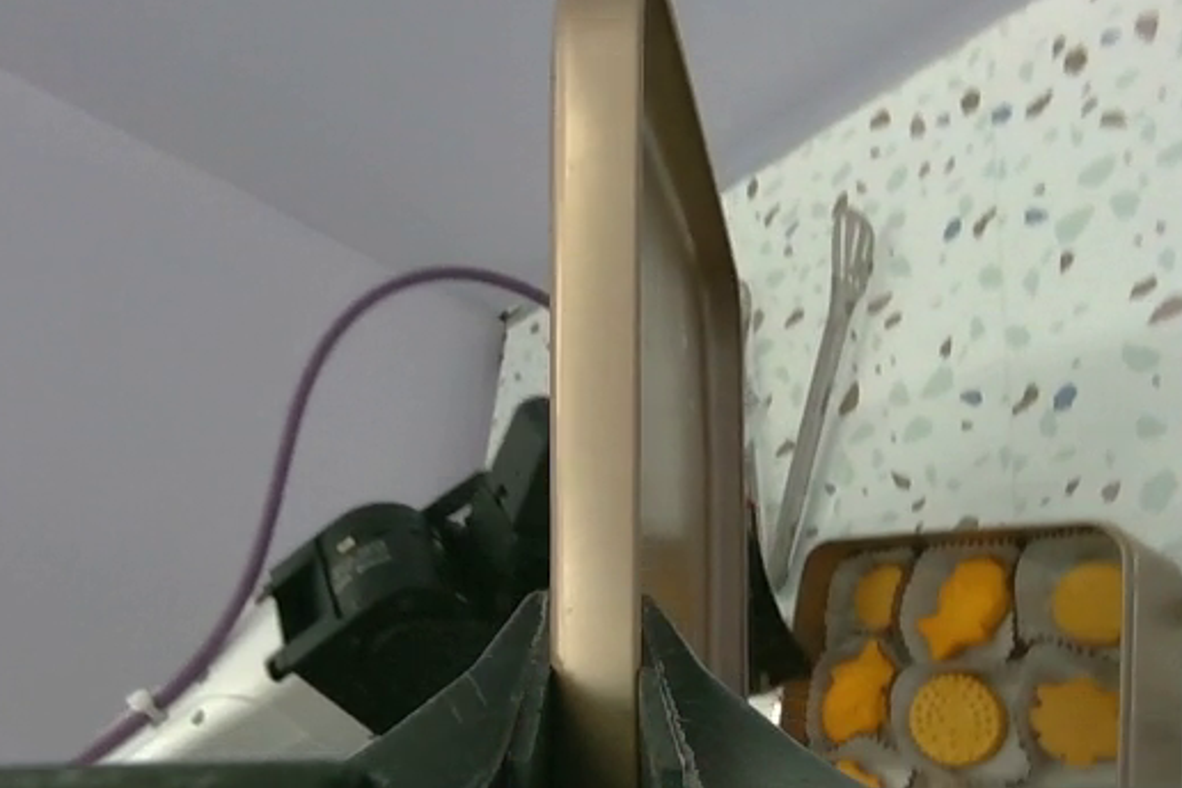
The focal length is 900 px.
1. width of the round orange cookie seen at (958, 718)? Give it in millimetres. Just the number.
47
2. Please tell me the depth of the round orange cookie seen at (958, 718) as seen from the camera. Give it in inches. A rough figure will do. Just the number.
18
